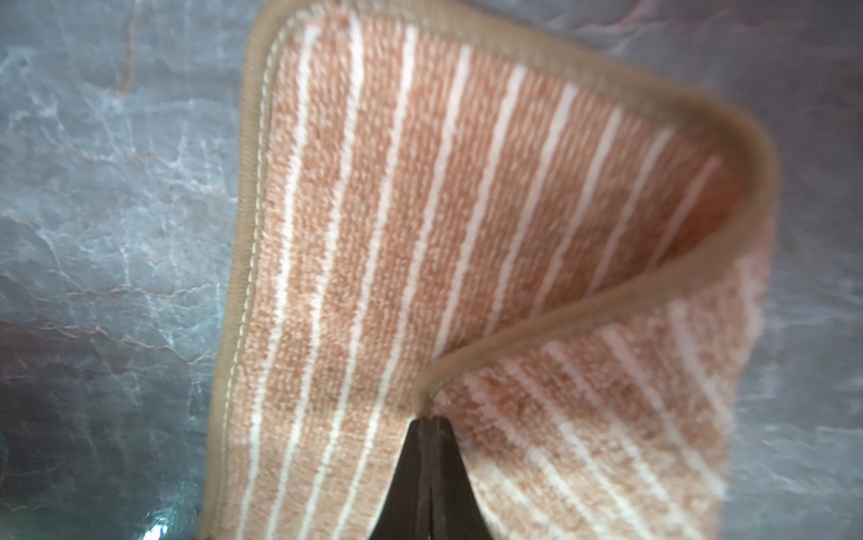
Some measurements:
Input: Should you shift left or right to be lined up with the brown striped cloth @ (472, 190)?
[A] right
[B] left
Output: A
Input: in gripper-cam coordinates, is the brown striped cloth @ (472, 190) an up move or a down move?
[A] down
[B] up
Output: B
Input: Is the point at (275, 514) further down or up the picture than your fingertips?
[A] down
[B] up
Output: A
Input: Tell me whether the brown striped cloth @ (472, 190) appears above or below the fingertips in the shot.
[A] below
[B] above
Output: B
